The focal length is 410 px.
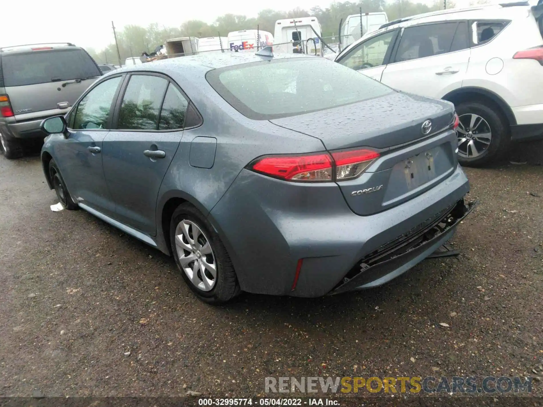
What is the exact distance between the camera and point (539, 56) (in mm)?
4193

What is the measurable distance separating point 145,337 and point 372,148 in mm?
1815

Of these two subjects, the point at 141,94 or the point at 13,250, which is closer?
the point at 141,94

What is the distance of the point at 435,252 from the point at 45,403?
109 inches

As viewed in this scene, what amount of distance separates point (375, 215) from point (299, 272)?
51cm

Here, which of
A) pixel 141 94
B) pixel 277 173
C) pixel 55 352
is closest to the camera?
pixel 277 173

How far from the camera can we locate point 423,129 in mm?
2385

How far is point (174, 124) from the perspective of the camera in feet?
9.09

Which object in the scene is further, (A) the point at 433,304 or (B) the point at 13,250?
(B) the point at 13,250

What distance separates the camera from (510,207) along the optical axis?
3905 millimetres

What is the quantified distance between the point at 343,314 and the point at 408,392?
2.24 ft

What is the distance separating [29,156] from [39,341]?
6887mm

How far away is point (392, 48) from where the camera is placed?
217 inches

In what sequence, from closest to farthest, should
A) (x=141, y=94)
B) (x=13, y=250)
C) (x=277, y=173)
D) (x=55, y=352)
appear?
1. (x=277, y=173)
2. (x=55, y=352)
3. (x=141, y=94)
4. (x=13, y=250)

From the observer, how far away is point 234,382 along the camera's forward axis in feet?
7.20

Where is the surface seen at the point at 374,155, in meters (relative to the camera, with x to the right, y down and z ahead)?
(0.54, -0.25, 2.14)

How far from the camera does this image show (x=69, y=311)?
2.95m

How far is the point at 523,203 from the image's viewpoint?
13.0 feet

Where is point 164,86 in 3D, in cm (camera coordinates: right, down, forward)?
(-77, -84, 293)

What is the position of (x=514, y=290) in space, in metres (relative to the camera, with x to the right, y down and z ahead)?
(1.61, 0.58, 2.70)

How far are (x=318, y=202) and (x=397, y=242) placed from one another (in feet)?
1.88

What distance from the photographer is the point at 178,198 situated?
2737 millimetres
